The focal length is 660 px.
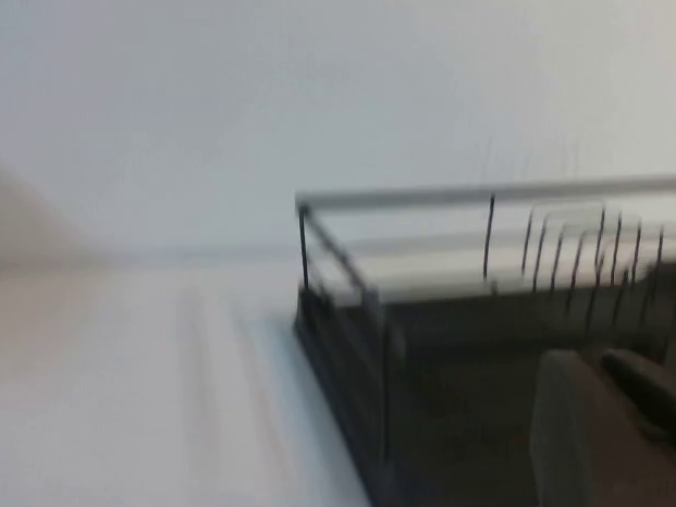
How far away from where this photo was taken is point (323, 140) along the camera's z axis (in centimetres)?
74.1

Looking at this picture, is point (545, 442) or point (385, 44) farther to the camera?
point (385, 44)

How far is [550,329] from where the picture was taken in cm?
58.5

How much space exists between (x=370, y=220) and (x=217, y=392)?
0.34 meters

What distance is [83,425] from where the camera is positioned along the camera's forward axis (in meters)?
0.49

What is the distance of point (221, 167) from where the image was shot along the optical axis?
28.66 inches

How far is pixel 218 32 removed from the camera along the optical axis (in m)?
0.68

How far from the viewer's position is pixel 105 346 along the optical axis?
1.979ft

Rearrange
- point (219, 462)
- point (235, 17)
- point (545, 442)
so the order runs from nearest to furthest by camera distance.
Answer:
point (545, 442)
point (219, 462)
point (235, 17)

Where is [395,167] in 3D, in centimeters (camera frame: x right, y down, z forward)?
(6.7, -10.1, 77.2)

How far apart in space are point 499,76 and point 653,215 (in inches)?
12.00

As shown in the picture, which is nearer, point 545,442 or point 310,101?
point 545,442

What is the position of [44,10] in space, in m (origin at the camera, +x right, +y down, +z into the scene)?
(-0.283, -0.235, 0.641)

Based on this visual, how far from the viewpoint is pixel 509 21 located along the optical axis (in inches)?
29.28

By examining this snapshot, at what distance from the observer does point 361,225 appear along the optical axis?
80.1 centimetres

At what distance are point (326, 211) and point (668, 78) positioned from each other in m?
0.44

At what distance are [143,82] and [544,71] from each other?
0.45 m
